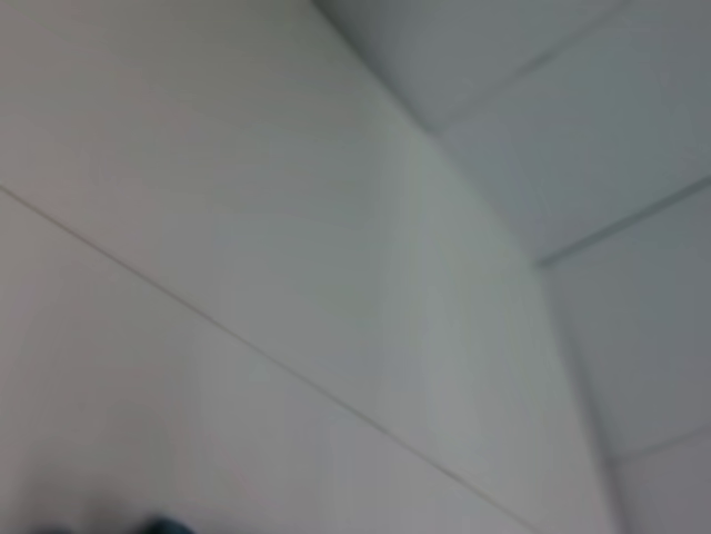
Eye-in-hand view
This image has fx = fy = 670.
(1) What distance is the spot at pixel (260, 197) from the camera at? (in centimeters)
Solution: 53.0
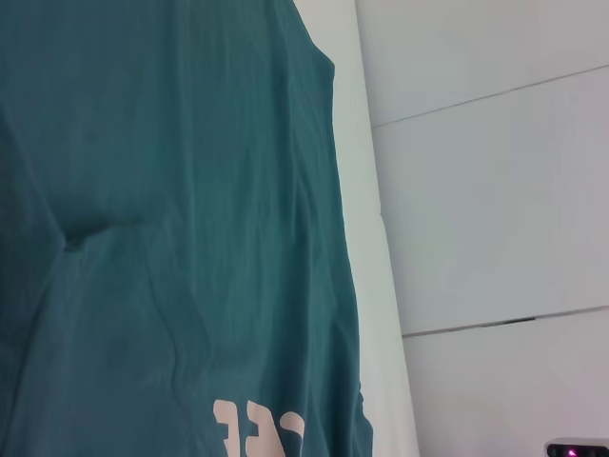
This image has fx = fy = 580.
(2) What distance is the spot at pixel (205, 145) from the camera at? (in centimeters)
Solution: 36.7
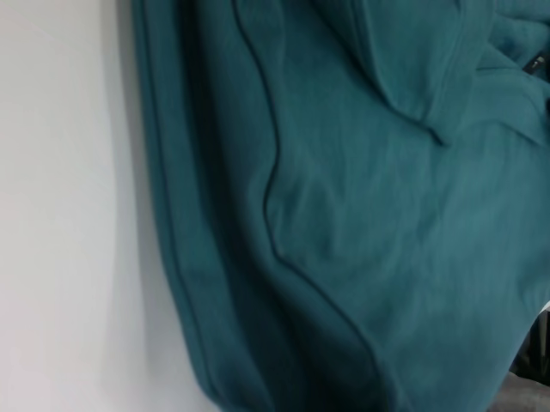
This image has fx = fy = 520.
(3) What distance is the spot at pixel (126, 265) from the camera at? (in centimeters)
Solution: 14.8
